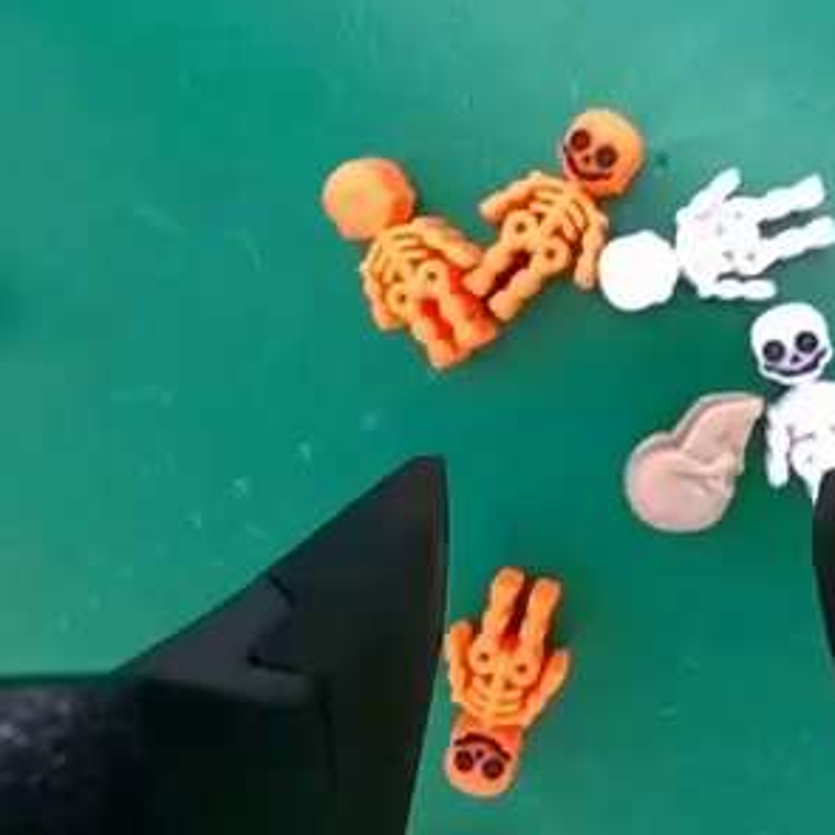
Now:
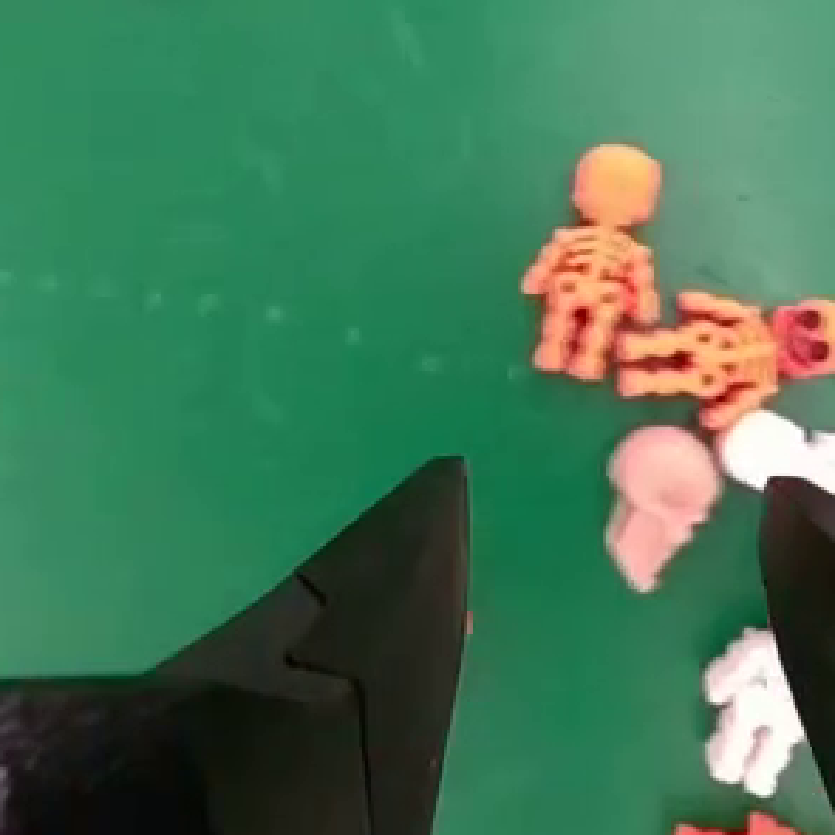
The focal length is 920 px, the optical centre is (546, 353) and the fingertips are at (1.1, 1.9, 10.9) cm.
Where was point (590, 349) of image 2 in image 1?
[456, 321]
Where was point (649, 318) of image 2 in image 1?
[470, 256]
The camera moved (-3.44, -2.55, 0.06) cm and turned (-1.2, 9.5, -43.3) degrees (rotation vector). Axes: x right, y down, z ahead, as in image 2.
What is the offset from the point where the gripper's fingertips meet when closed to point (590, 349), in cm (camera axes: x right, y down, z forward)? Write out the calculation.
In image 1: (456, 321)
Lens distortion: small
Without the rotation = (456, 321) rotated by (1.2, -9.5, 43.3) degrees = (368, 192)
Parallax in x = 368 − 590 = -222 px
Pixels from centre = 368 − 546 = -178 px
Depth = (focal length × move right − pixels from centre × move ahead) ÷ parallax = (920 × (-3.44) − (-178) × 0.06) ÷ (-222) = (-3164.8 − (-10.68)) ÷ (-222) = -3154.12 ÷ (-222) = 14.2 cm
Right of the camera = (x − centre x) × depth ÷ focal length = (590 − 546) × 14.2 ÷ 920 = 0.7 cm
Down from the camera = (y − centre y) × depth ÷ focal length = (349 − 353) × 14.2 ÷ 920 = -0.1 cm
Offset = (right, down, depth) − fingertips = (0.7, -0.1, 14.2) − (1.1, 1.9, 10.9) = (-0.4, -2.0, 3.3) cm
Between the fingers? no
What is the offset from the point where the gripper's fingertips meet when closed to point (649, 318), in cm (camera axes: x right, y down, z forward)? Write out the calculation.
In image 1: (470, 256)
Lens distortion: small
Without the rotation = (470, 256) rotated by (1.2, -9.5, 43.3) degrees = (424, 154)
Parallax in x = 424 − 649 = -225 px
Pixels from centre = 424 − 546 = -122 px
Depth = (focal length × move right − pixels from centre × move ahead) ÷ parallax = (920 × (-3.44) − (-122) × 0.06) ÷ (-225) = (-3164.8 − (-7.32)) ÷ (-225) = -3157.48 ÷ (-225) = 14.0 cm
Right of the camera = (x − centre x) × depth ÷ focal length = (649 − 546) × 14.0 ÷ 920 = 1.6 cm
Down from the camera = (y − centre y) × depth ÷ focal length = (318 − 353) × 14.0 ÷ 920 = -0.5 cm
Offset = (right, down, depth) − fingertips = (1.6, -0.5, 14.0) − (1.1, 1.9, 10.9) = (0.5, -2.4, 3.1) cm
Between the fingers? no
